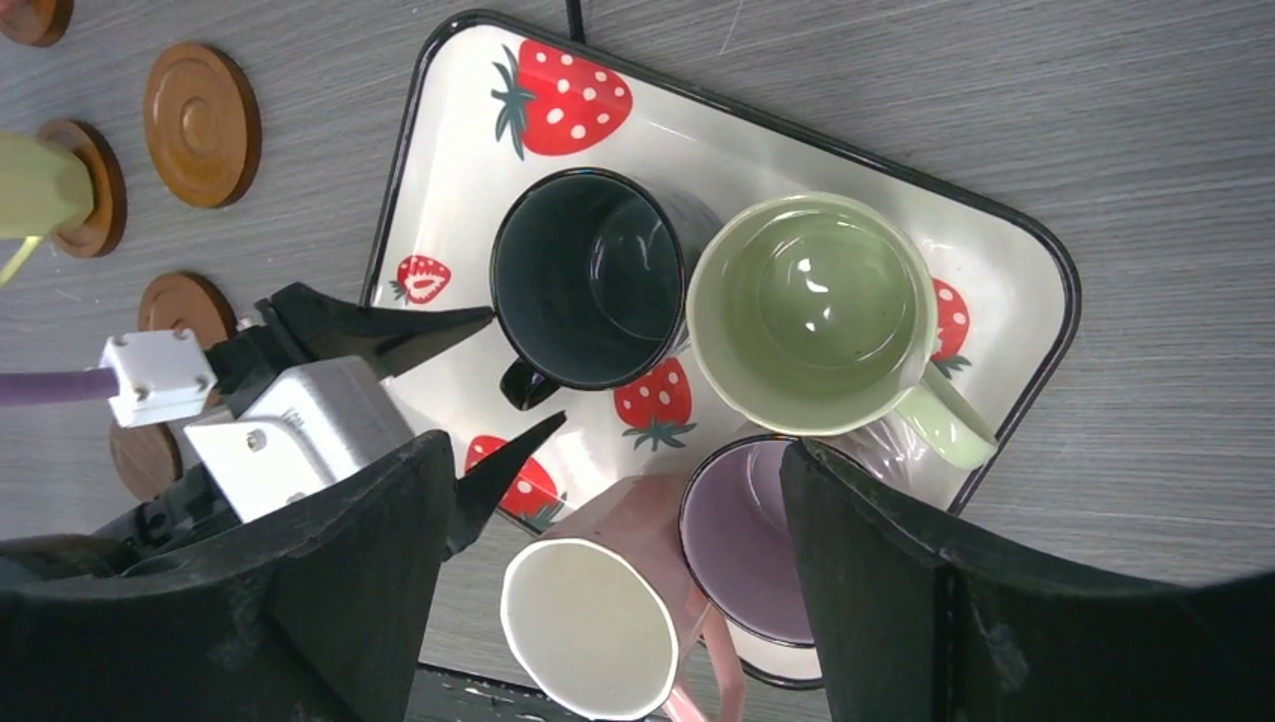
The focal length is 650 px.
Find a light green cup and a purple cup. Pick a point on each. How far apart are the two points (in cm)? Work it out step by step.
Light green cup: at (812, 315), depth ≈ 31.0 cm
Purple cup: at (732, 525), depth ≈ 29.7 cm
Gap across the image ≈ 10.5 cm
Depth gap = 31.0 - 29.7 = 1.3 cm
Total distance = √(gap across the image² + depth gap²) = √(10.5² + 1.3²) = 10.6 cm
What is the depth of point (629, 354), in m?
0.323
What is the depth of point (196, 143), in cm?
46.1
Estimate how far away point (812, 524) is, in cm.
12.5
